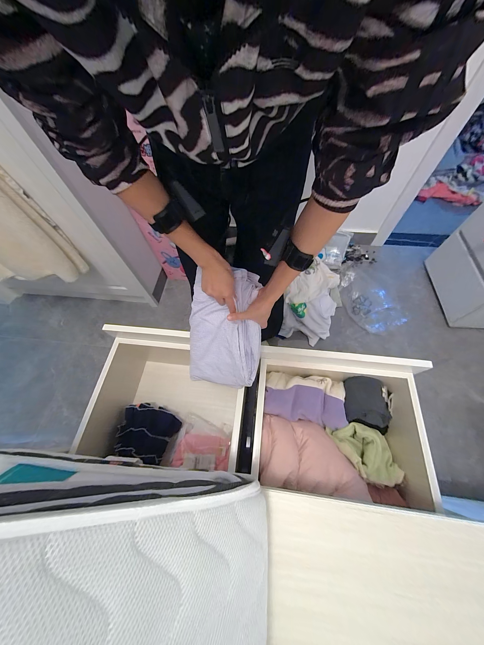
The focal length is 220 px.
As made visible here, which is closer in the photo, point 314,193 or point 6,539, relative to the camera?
point 6,539

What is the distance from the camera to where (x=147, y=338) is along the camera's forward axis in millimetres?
786

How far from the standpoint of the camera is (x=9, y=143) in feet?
1.804

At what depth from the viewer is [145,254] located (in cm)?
101.9

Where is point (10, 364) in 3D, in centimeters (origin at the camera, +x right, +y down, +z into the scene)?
(-108.8, 19.7, 103.0)

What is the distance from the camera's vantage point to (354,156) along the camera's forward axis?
0.239 metres

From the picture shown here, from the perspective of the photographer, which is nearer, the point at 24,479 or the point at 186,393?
the point at 24,479

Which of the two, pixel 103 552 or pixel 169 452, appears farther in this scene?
pixel 169 452

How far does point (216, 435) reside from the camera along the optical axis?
75.7 cm

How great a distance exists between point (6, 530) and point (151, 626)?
0.184 meters

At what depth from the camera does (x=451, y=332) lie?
1053mm

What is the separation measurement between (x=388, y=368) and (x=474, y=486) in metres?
0.560

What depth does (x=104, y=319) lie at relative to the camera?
1.101 metres

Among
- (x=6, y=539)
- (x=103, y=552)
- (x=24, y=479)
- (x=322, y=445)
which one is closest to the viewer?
(x=6, y=539)

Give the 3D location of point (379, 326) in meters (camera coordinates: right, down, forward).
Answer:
(0.653, 0.019, 1.039)

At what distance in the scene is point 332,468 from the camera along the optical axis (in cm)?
57.4

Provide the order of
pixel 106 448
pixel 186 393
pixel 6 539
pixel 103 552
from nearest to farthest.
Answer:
1. pixel 6 539
2. pixel 103 552
3. pixel 106 448
4. pixel 186 393

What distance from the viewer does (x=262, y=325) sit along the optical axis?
56.0 centimetres

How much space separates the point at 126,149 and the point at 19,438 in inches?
47.12

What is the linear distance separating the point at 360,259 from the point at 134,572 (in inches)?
55.41

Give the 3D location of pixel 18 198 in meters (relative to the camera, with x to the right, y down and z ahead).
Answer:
(-0.633, -0.349, 0.620)

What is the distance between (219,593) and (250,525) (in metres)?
0.081

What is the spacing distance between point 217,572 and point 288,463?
319 millimetres
